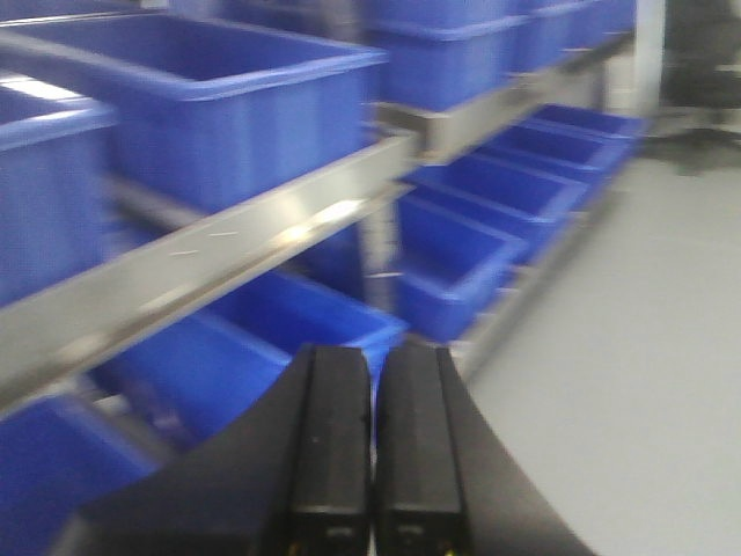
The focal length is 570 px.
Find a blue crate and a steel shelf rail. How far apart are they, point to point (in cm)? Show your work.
Blue crate: at (235, 109), depth: about 65.9 cm
Steel shelf rail: at (58, 333), depth: about 54.0 cm
Difference across the image: about 27.8 cm
Depth difference = 65.9 - 54.0 = 11.9 cm
Straight-line distance = sqrt(difference across the image^2 + depth difference^2) = sqrt(27.8^2 + 11.9^2) = 30.2 cm
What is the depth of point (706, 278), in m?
2.06
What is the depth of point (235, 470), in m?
0.08
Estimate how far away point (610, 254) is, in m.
2.30
